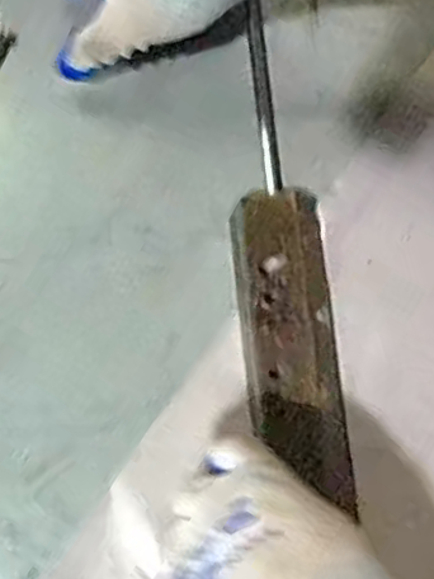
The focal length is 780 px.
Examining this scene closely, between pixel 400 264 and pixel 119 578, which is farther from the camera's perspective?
pixel 400 264

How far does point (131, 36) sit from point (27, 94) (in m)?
0.096

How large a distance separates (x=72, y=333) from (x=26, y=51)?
18.7 centimetres

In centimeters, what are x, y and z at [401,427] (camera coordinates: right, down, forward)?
(11.0, 8.3, 47.9)

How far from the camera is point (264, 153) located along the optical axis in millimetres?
488

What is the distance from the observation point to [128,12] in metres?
0.426

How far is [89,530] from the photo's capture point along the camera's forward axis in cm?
45.0

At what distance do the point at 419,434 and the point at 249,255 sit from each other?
0.496ft

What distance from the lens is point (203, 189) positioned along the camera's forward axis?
19.31 inches

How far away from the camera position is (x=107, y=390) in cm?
46.7

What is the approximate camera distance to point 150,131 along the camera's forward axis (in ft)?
1.628

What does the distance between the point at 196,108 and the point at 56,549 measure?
0.282 meters

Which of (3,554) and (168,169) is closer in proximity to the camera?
(3,554)

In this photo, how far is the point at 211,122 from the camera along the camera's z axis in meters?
0.495

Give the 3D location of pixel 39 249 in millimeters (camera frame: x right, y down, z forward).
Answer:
(-110, -25, 476)

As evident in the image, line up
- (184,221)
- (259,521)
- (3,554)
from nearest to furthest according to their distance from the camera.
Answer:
(259,521)
(3,554)
(184,221)

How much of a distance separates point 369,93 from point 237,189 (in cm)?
11.3

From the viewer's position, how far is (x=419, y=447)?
477 millimetres

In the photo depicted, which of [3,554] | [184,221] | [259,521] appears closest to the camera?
[259,521]

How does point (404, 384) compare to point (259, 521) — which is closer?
point (259, 521)

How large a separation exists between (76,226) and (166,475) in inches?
6.38

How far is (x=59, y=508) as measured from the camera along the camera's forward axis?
451 mm

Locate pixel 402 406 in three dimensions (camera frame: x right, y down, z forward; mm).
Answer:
(112, 71, 481)
